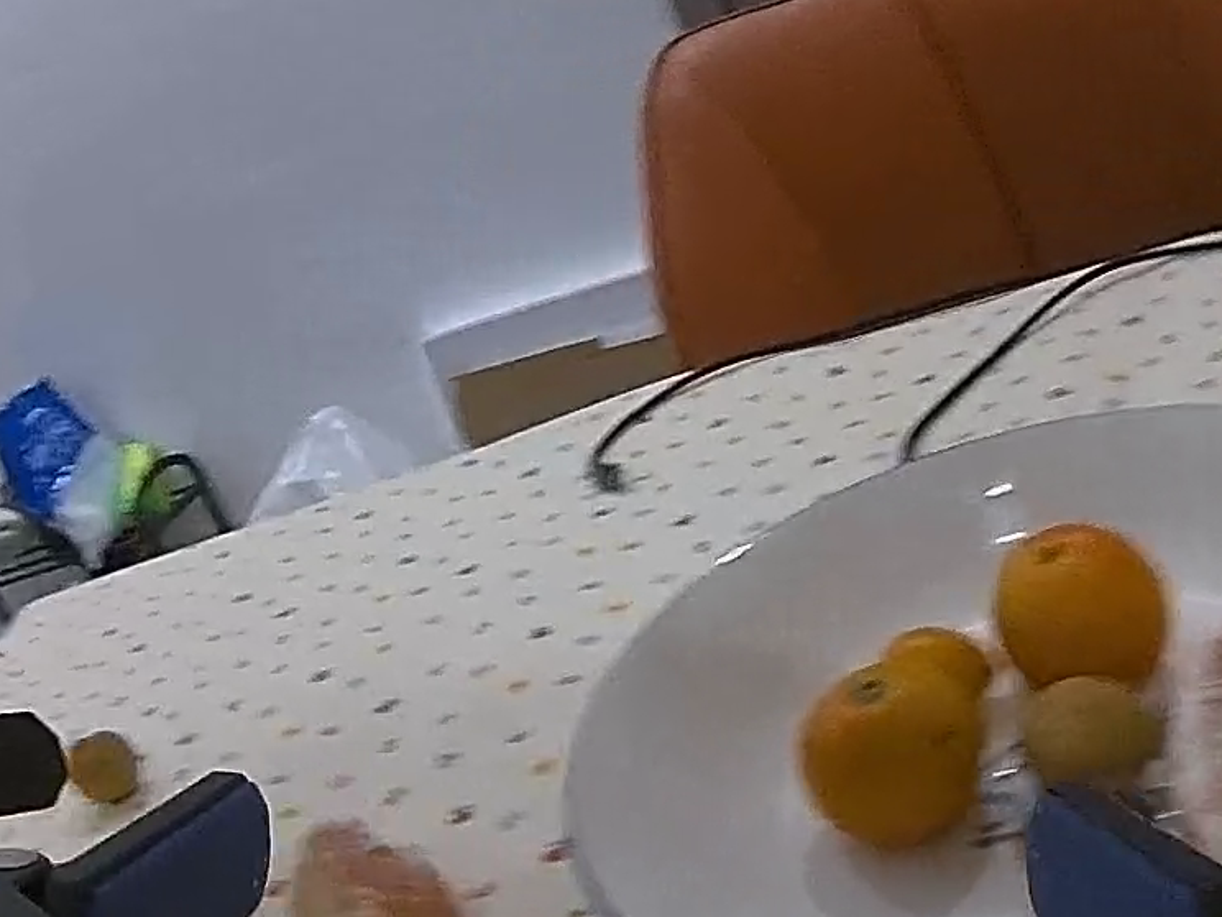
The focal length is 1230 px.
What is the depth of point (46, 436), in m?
1.88
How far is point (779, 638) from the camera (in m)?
0.30
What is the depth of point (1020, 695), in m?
0.27
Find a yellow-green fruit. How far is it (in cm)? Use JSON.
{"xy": [1084, 725], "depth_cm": 22.7}
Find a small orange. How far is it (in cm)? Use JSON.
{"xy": [894, 740], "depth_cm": 23.6}
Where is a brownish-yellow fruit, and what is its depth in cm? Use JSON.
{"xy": [948, 651], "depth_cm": 26.5}
